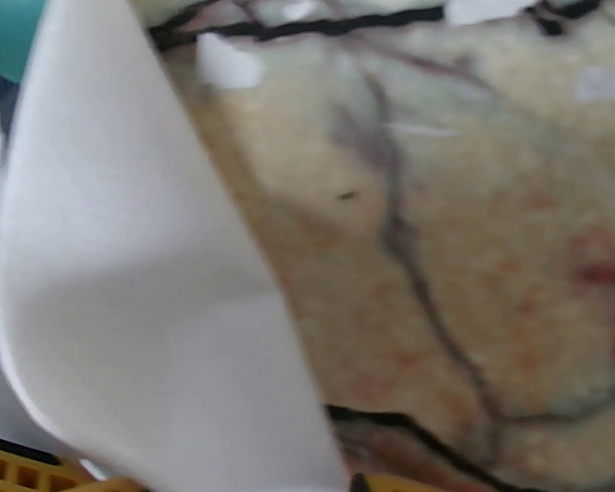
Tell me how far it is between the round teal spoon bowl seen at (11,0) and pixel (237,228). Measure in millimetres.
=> I get 71 millimetres.
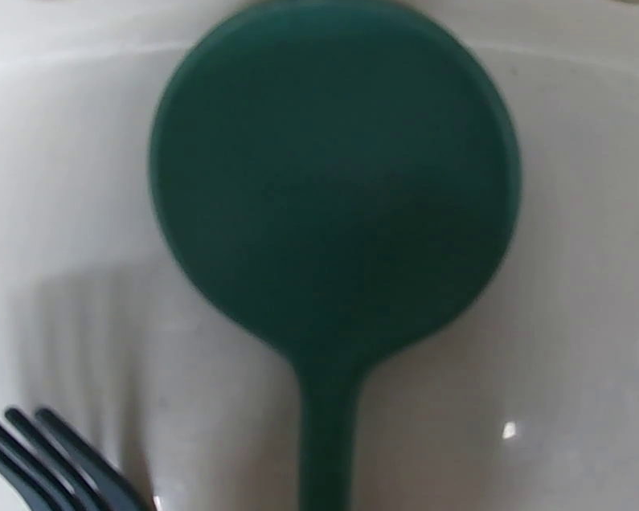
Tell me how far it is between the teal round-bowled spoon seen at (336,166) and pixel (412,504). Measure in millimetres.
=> I get 52 millimetres.
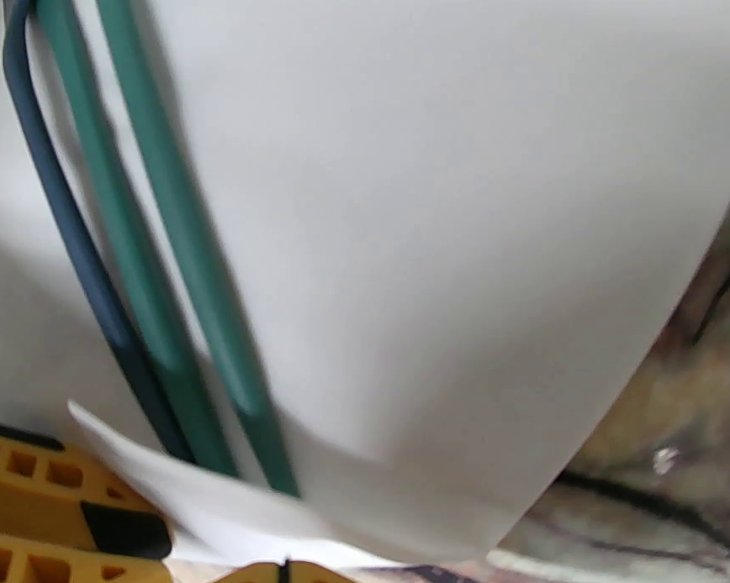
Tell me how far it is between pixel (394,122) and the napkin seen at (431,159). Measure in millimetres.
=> I get 8 millimetres.
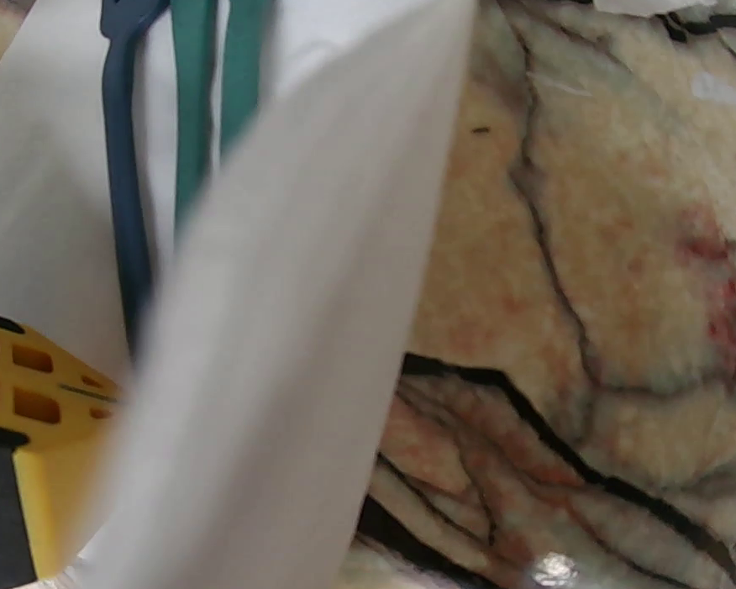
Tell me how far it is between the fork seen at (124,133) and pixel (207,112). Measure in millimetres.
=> I get 22 millimetres.
